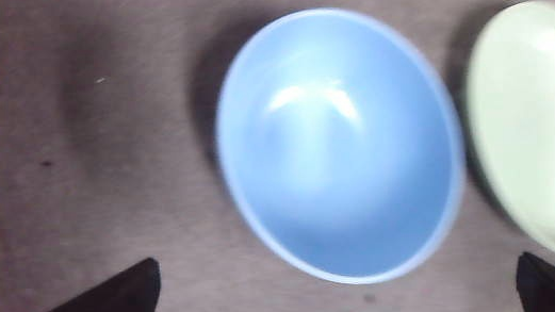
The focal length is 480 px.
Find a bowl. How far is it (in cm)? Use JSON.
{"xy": [340, 144], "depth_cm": 29.1}
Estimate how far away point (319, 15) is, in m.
0.24
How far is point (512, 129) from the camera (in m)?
0.37
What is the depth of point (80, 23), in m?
0.24
